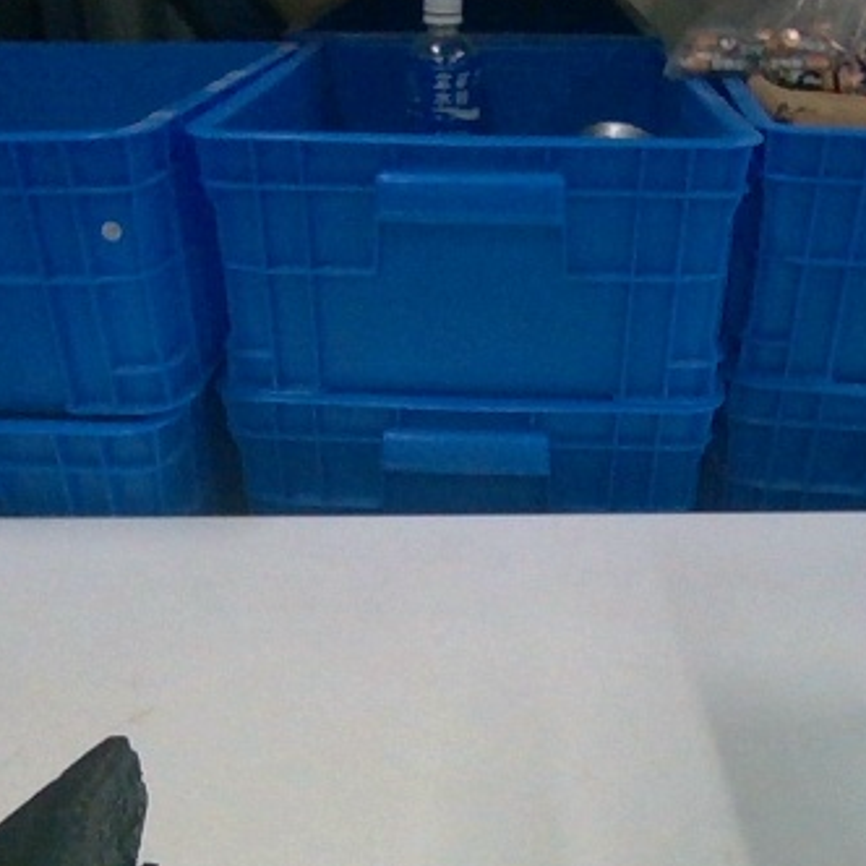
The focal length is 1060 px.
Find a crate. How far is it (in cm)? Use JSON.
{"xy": [528, 259], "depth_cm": 59.3}
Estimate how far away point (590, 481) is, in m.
0.665
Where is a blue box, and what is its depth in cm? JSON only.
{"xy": [319, 455], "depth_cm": 66.2}
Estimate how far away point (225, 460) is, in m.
0.696
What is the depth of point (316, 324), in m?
0.618
